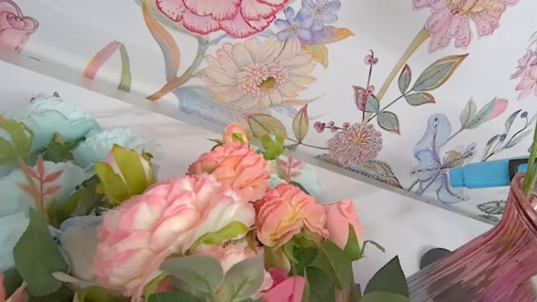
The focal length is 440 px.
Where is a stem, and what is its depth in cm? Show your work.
Pixel: (424, 33)
Edge pixels: (377, 98), (427, 29)
Span in pixels = sqrt((427 - 377)^2 + (98 - 29)^2) = 85 px
True span: about 10.8 cm
Depth = focal length * true span / span in pixels = 440 * 10.8 / 85 = 55.9 cm
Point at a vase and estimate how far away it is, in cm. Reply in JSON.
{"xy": [472, 291], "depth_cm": 38.1}
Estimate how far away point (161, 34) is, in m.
0.491
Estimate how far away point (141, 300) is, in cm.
21.5
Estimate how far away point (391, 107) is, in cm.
63.9
